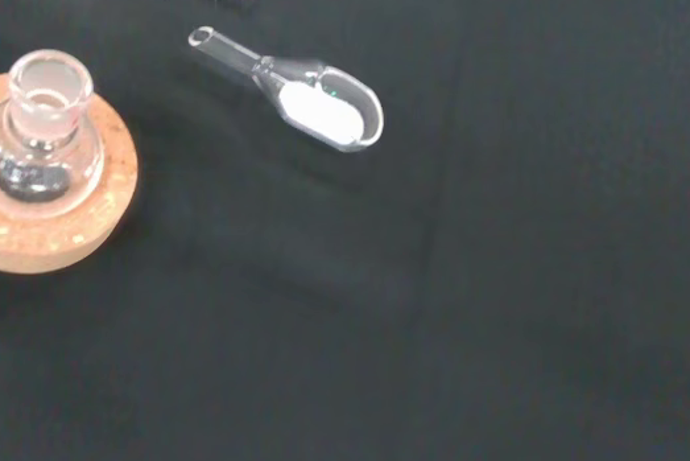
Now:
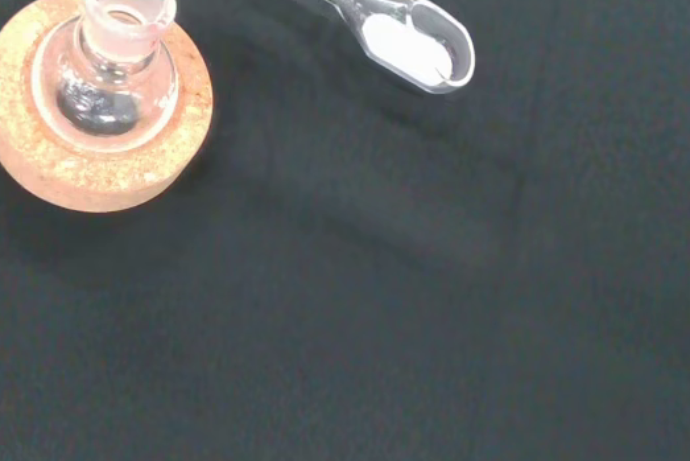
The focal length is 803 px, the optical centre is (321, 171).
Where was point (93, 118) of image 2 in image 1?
[24, 188]
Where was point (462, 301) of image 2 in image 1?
[378, 341]
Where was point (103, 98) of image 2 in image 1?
[34, 169]
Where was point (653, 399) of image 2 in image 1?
[560, 425]
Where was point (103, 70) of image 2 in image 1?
[32, 147]
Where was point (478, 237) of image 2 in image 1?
[391, 281]
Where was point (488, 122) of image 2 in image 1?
[399, 175]
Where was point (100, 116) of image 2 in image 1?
[32, 186]
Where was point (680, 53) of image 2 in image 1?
[575, 106]
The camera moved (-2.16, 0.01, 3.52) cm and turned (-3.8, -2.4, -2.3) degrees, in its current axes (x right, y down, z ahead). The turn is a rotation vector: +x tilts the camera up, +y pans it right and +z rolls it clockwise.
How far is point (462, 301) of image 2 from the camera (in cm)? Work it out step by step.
Same point in image 1: (378, 341)
Lens distortion: small
Corrected for the turn = (378, 341) rotated by (3.8, 2.4, 2.3) degrees = (405, 289)
Disparity in x = 405 - 462 = -57 px
Pixels from centre = 405 - 321 = 84 px
Depth = (focal length * move right - pixels from centre * move ahead) / disparity = (803 * (-2.16) - 84 * 3.52) / (-57) = (-1734.48 - 295.68) / (-57) = -2030.16 / (-57) = 35.6 cm
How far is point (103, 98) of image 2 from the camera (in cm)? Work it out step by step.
Same point in image 1: (34, 169)
Lens distortion: small
Corrected for the turn = (34, 169) rotated by (3.8, 2.4, 2.3) degrees = (72, 105)
Disparity in x = 72 - 103 = -31 px
Pixels from centre = 72 - 321 = -249 px
Depth = (focal length * move right - pixels from centre * move ahead) / disparity = (803 * (-2.16) - (-249) * 3.52) / (-31) = (-1734.48 - (-876.48)) / (-31) = -858 / (-31) = 27.7 cm
